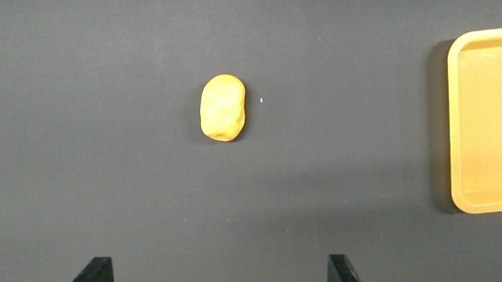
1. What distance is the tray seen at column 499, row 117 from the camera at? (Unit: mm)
~542 millimetres.
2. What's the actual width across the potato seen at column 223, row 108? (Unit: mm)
~62 millimetres.
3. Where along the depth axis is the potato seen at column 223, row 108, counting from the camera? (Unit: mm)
~508 millimetres.
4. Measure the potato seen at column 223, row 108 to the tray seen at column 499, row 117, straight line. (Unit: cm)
~41 centimetres.
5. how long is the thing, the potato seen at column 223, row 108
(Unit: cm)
~9 centimetres.
